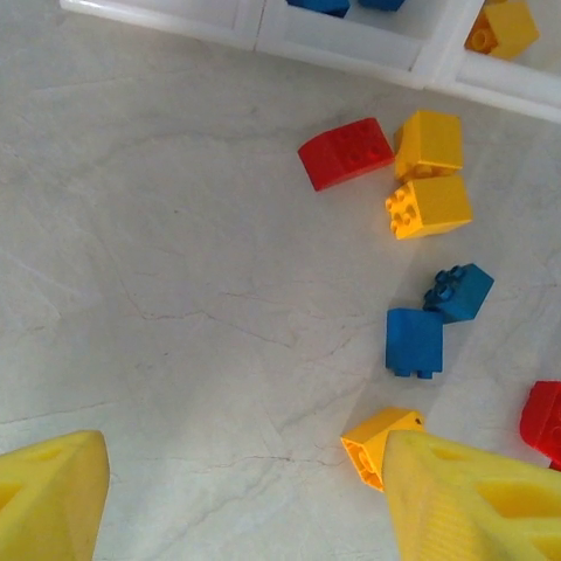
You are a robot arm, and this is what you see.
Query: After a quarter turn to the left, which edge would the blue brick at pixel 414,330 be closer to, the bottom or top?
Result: Top
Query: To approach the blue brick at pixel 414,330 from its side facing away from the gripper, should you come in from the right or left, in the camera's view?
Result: Right
